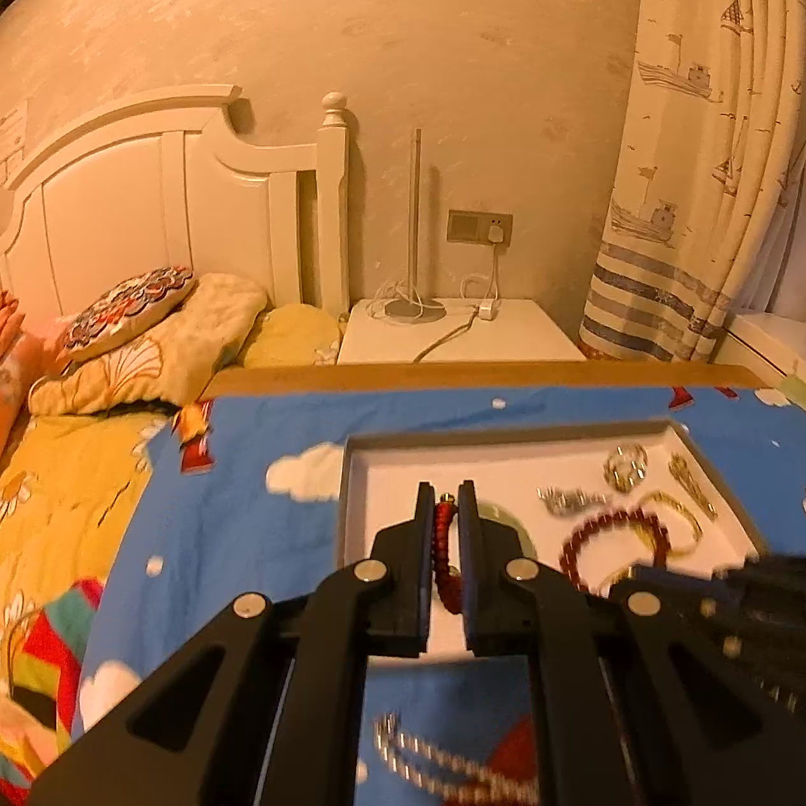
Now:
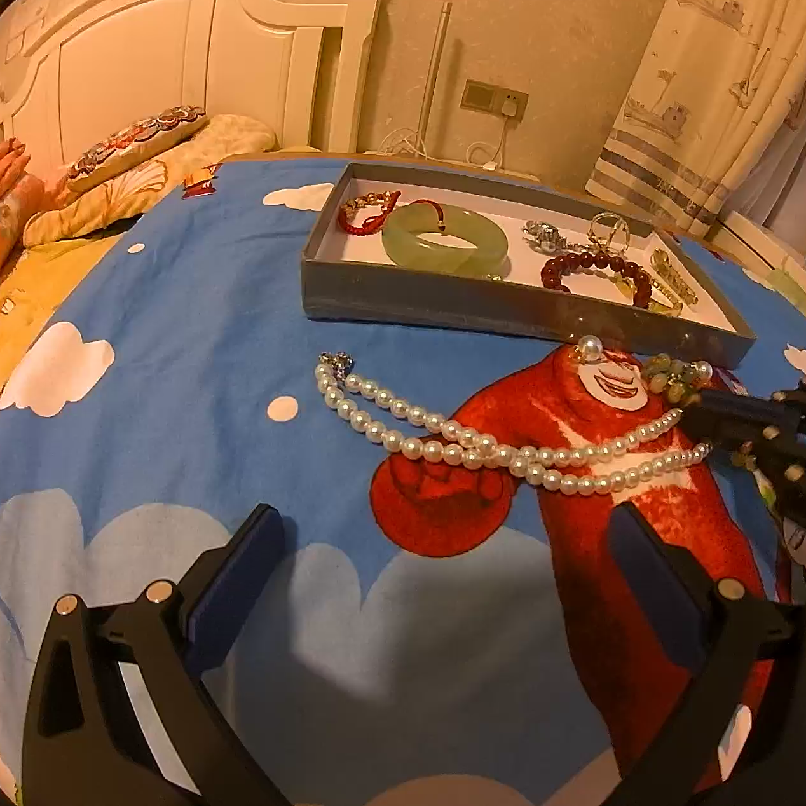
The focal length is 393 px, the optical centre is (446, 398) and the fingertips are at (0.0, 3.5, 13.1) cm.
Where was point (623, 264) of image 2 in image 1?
[642, 517]
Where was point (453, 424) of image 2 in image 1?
[485, 768]
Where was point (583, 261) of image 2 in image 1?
[601, 525]
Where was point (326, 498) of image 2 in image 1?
out of view
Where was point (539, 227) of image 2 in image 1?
[554, 496]
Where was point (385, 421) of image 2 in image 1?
[438, 775]
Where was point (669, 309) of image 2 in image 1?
[689, 550]
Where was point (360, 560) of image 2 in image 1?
out of view
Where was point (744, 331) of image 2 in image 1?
[759, 545]
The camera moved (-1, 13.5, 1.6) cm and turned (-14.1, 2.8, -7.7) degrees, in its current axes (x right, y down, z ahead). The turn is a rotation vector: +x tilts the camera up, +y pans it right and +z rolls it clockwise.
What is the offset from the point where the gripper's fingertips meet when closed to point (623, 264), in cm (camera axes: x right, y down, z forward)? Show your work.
Same point in image 1: (642, 517)
Lens distortion: too large to triangulate
Depth ≈ 25.2 cm
Right of the camera ≈ 12.8 cm
Down from the camera ≈ -9.7 cm
From the fingertips = (right, down, depth) - fingertips = (12.8, -9.7, 25.2) - (0.0, 3.5, 13.1) = (12.8, -13.2, 12.1) cm
Would closing now pinch that exact spot? no
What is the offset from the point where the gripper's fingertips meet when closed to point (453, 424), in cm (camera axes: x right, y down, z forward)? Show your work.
Same point in image 1: (485, 768)
Lens distortion: too large to triangulate
Depth ≈ 14.8 cm
Right of the camera = (x - centre x) · depth / focal length = (453 - 446) · 14.8 / 393 = 0.3 cm
Down from the camera = (y - centre y) · depth / focal length = (424 - 398) · 14.8 / 393 = 1.0 cm
From the fingertips = (right, down, depth) - fingertips = (0.3, 1.0, 14.8) - (0.0, 3.5, 13.1) = (0.3, -2.5, 1.7) cm
Would closing now pinch that exact spot? no
